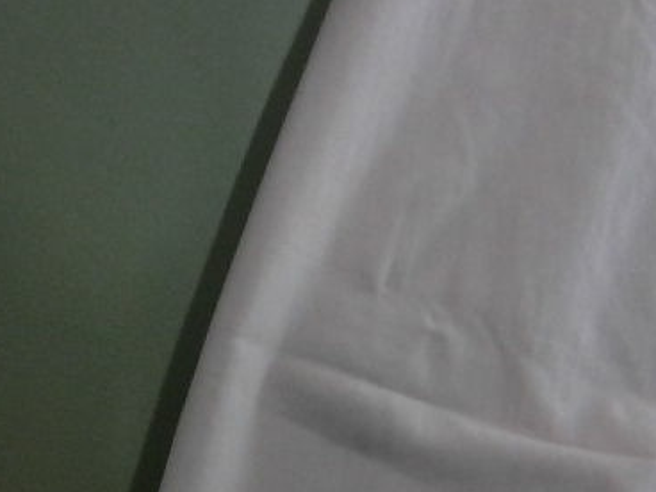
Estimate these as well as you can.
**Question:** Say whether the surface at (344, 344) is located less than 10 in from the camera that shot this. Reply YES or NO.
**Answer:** YES

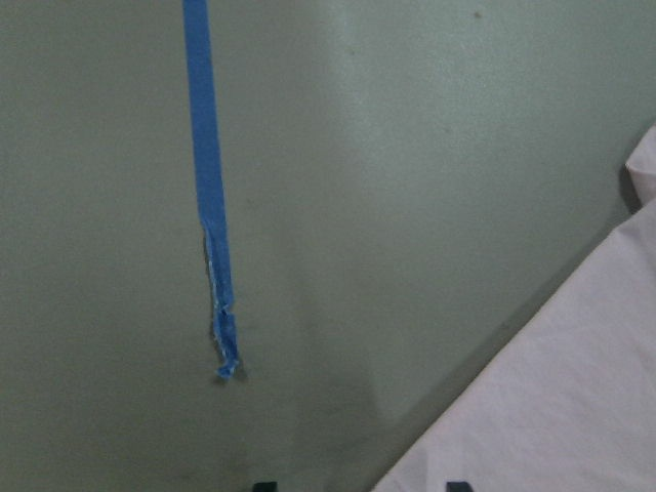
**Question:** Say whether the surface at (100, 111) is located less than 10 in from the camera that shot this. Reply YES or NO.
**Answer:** YES

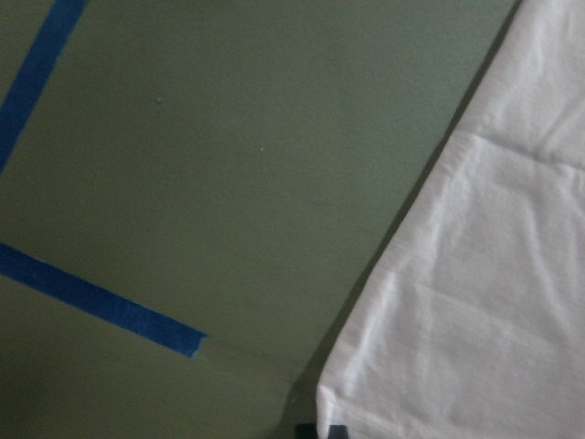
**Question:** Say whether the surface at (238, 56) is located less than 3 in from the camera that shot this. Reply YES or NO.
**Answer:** NO

